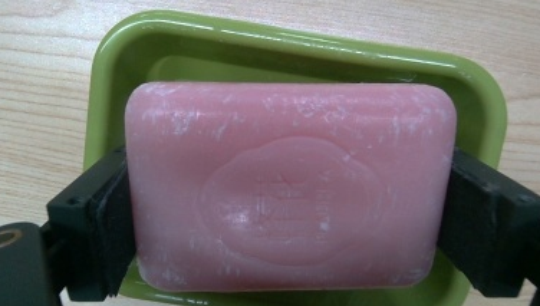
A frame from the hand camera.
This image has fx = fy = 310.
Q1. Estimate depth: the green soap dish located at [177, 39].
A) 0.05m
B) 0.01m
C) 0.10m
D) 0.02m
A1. C

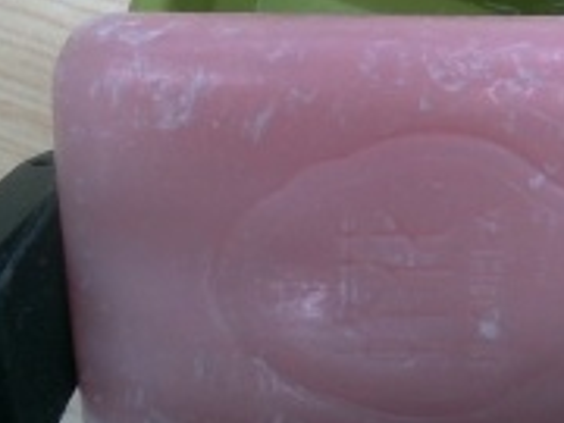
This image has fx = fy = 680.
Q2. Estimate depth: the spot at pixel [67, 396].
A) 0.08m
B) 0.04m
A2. A

